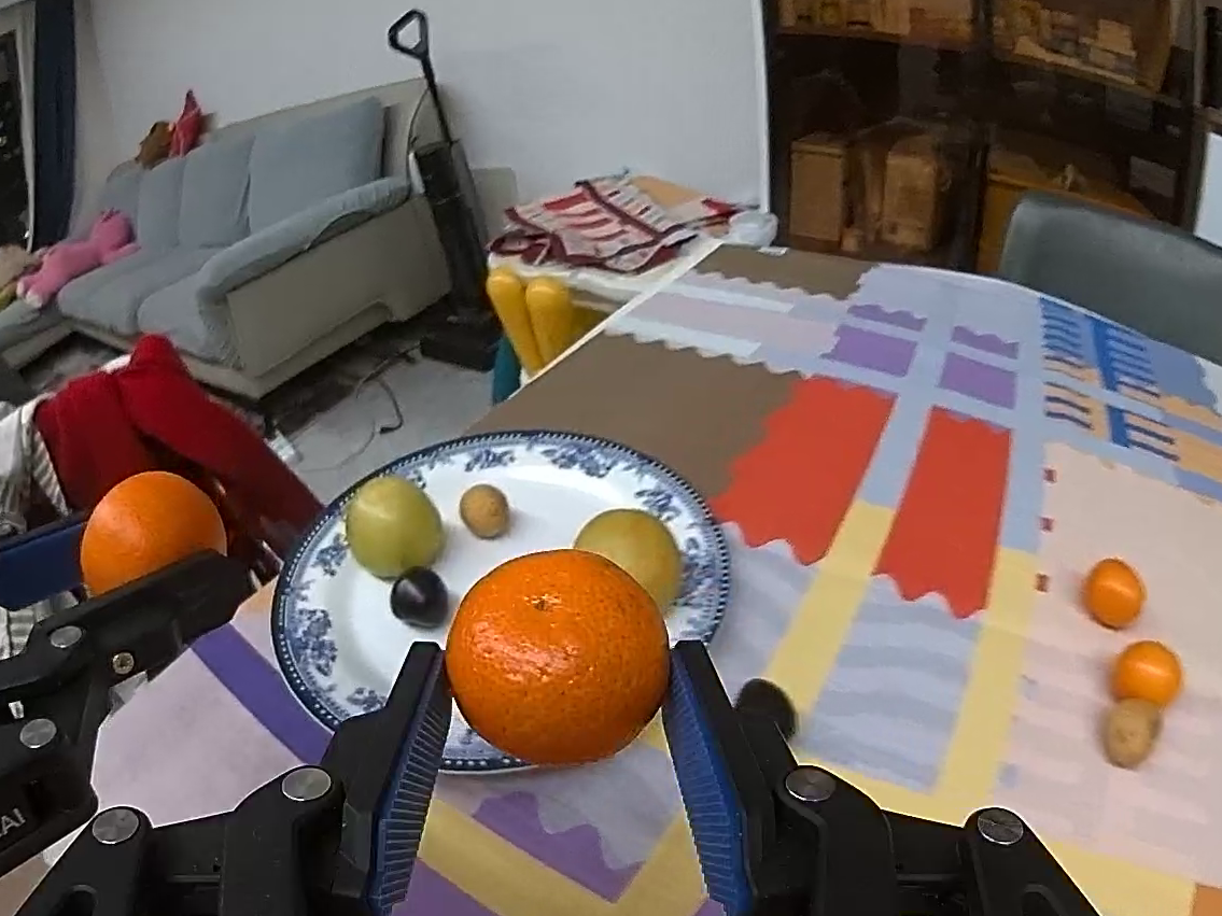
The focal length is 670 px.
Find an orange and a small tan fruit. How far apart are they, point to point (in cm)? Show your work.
Orange: pixel (555, 650), depth ≈ 10.4 cm
Small tan fruit: pixel (482, 509), depth ≈ 33.3 cm
Offset in the image plane ≈ 3.9 cm
Depth offset = 33.3 - 10.4 = 22.9 cm
Distance = √(offset in the image plane² + depth offset²) = √(3.9² + 22.9²) = 23.2 cm
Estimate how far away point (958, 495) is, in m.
0.33
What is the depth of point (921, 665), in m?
0.25
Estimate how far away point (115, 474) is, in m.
0.44
